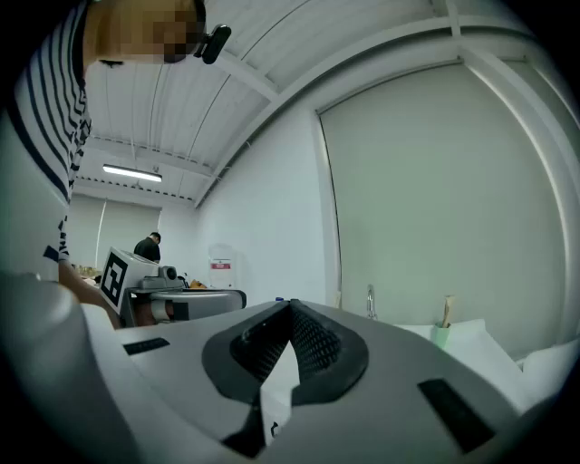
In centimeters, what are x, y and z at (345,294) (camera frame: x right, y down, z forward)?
(32.8, 37.1, 74.5)

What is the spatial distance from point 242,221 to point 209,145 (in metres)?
1.461

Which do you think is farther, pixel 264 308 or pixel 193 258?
pixel 193 258

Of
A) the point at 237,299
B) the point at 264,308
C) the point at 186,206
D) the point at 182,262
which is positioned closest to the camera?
the point at 264,308

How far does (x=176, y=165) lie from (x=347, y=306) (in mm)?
3004

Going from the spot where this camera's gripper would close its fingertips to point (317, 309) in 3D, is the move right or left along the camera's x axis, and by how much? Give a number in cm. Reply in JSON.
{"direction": "right", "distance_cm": 2.7}

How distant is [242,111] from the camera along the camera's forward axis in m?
1.277

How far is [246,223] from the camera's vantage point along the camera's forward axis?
4.450 ft

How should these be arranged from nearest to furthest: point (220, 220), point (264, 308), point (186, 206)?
point (264, 308)
point (220, 220)
point (186, 206)

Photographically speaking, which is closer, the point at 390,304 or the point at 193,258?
the point at 390,304

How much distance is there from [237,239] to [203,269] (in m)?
1.722

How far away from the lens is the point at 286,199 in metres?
0.982

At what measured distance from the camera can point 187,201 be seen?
329.6 centimetres

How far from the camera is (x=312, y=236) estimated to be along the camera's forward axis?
0.790 metres

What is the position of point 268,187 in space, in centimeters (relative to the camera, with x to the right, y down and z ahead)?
(-19.6, -39.7, 116.7)

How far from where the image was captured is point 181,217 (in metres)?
3.184

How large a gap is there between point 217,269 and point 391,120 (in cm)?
184.8

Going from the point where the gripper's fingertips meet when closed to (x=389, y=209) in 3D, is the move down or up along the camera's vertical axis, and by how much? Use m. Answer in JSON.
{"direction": "up", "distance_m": 0.175}

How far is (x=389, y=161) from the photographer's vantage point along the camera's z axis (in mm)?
663

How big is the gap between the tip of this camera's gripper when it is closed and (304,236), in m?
0.724

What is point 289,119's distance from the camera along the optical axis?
1124 millimetres

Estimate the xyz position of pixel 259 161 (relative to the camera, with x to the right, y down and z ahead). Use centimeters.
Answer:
(-33.9, -76.4, 137.0)

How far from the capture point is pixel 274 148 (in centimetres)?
121.3

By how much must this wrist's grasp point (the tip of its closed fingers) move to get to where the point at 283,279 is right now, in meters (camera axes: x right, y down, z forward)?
(-0.045, 0.271, 0.793)

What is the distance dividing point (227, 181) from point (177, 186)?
180.9 centimetres

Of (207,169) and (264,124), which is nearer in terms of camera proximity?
(264,124)

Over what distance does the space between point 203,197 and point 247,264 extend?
9.369 ft
